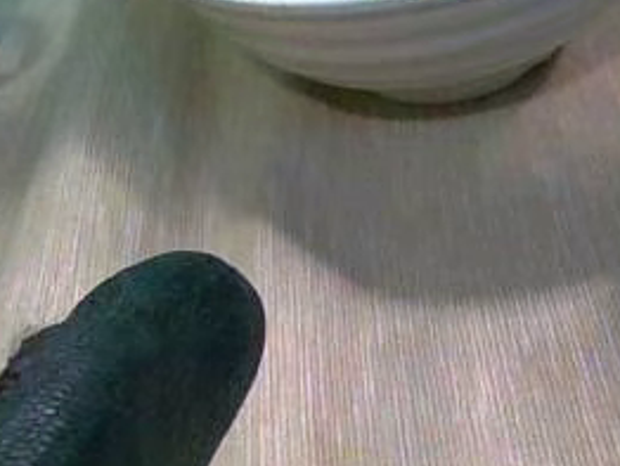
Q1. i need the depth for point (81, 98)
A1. 311 mm.

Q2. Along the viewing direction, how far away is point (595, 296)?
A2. 206 mm.

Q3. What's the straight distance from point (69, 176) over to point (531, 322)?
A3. 139 mm.

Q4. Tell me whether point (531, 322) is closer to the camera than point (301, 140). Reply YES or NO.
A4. YES.

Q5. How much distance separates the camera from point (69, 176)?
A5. 278 mm.

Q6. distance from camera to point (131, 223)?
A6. 268 mm.

